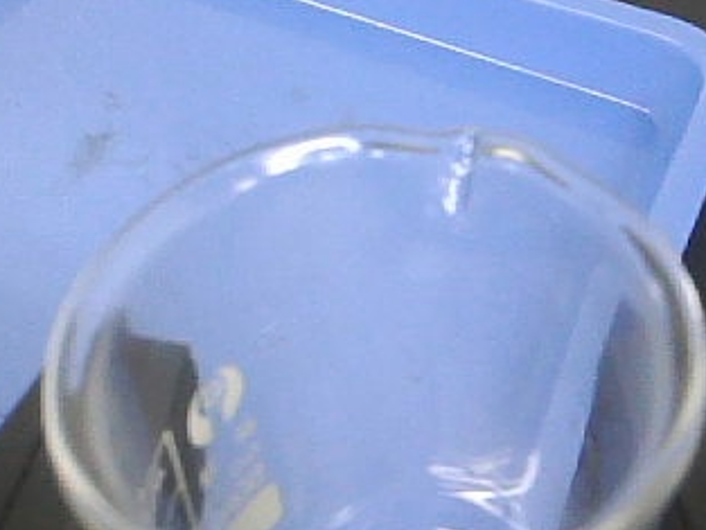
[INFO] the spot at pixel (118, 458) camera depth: 10cm
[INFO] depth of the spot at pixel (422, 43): 44cm
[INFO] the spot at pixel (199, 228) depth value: 12cm
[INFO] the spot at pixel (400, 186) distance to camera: 12cm
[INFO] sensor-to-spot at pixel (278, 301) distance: 13cm
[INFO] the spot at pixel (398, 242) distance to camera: 13cm
